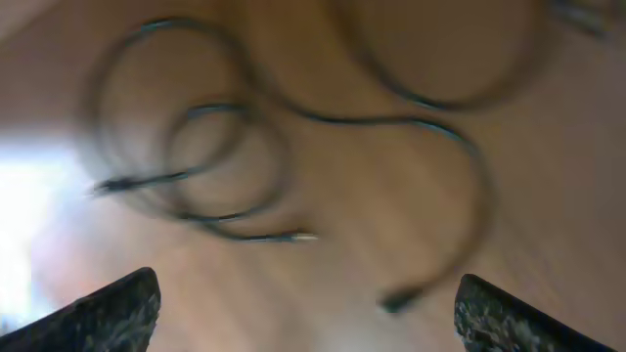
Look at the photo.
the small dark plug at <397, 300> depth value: 31 centimetres
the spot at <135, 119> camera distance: 31 centimetres
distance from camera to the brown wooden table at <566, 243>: 31 centimetres
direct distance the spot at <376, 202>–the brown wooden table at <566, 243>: 19 centimetres
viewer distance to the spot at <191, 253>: 31 centimetres
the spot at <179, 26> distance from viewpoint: 30 centimetres
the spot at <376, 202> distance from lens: 31 centimetres
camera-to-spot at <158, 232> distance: 31 centimetres
